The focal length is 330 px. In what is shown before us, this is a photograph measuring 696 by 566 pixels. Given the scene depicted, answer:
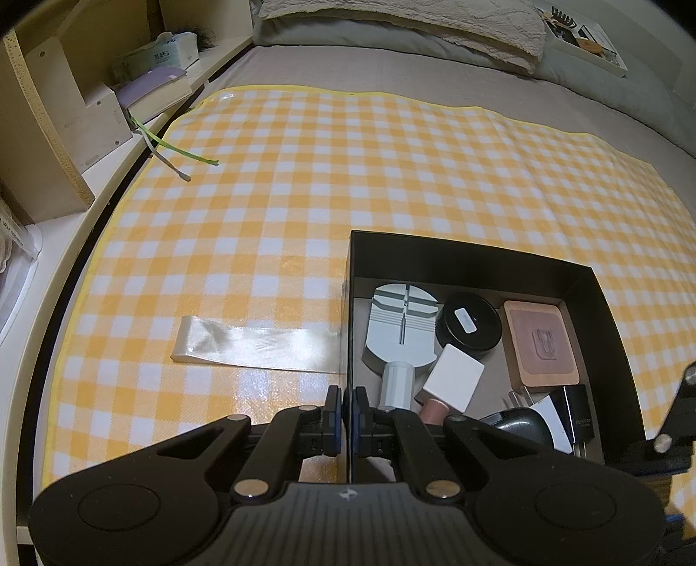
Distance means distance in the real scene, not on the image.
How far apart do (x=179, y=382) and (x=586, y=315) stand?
0.313 meters

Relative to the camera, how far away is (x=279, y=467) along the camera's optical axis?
66mm

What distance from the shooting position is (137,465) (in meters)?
0.061

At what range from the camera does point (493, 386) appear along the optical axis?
0.219 m

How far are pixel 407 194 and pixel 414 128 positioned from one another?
0.162 m

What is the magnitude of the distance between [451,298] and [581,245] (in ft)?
0.767

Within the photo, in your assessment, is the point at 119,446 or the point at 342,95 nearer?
the point at 119,446

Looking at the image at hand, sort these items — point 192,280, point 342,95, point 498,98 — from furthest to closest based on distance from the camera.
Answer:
point 498,98 > point 342,95 > point 192,280

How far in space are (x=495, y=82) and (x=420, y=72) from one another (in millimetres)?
200

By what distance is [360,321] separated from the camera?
0.756 ft

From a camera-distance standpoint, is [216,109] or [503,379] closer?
[503,379]

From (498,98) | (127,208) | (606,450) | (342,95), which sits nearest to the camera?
(606,450)

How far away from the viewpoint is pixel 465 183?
1.132 ft

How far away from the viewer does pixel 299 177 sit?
12.53 inches

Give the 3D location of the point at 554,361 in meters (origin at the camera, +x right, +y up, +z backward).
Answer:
(0.167, -0.036, -0.218)

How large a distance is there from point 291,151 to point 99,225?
0.241m

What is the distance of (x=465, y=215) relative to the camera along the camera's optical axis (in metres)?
0.316

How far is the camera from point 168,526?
0.043 metres

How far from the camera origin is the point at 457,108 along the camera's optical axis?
44.4cm

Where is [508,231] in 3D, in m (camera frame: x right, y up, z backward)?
(0.177, 0.092, -0.313)

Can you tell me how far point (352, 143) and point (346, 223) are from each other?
0.487ft

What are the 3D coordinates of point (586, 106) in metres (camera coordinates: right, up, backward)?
(0.657, 0.572, -0.558)

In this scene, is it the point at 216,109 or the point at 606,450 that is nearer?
the point at 606,450
